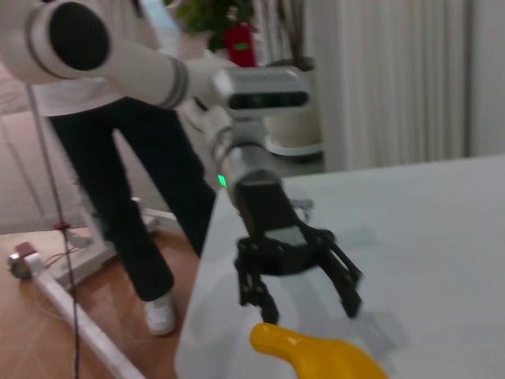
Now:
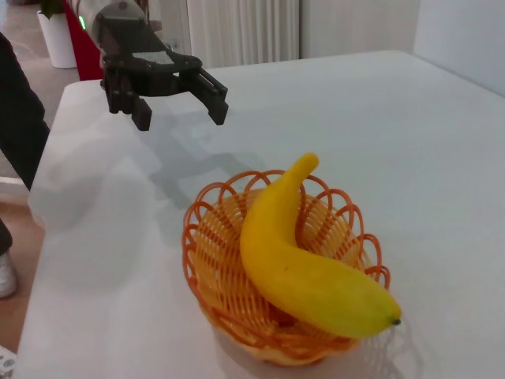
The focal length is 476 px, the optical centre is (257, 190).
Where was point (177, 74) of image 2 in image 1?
[314, 251]
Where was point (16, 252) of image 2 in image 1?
[178, 288]
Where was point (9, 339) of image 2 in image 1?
out of view
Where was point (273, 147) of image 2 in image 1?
[419, 309]
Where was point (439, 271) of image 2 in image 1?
out of view
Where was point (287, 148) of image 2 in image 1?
[435, 313]
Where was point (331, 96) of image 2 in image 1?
[494, 225]
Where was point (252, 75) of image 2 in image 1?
[402, 180]
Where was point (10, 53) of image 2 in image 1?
[177, 124]
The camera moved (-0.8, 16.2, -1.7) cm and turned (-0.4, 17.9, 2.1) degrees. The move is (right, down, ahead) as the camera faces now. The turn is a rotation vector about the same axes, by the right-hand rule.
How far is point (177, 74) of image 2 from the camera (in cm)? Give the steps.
Match in image 1: (314, 251)
Lens distortion: small
Corrected for the turn = (314, 251) rotated by (0.4, -17.9, -2.1) degrees = (166, 249)
Parallax in y = 249 - 74 = 175 px
Pixels from centre = 249 - 190 = 59 px
Depth = (focal length * move down - pixels from centre * move ahead) / parallax = (476 * 16.2 - 59 * (-1.7)) / 175 = (7711.2 - (-100.3)) / 175 = 7811.5 / 175 = 44.6 cm
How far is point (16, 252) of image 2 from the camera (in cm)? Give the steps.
Match in image 1: (178, 288)
Lens distortion: small
Corrected for the turn = (178, 288) rotated by (0.4, -17.9, -2.1) degrees = (16, 301)
Parallax in y = 301 - 252 = 49 px
Pixels from centre = 301 - 190 = 111 px
Depth = (focal length * move down - pixels from centre * move ahead) / parallax = (476 * 16.2 - 111 * (-1.7)) / 49 = (7711.2 - (-188.7)) / 49 = 7899.9 / 49 = 161.2 cm
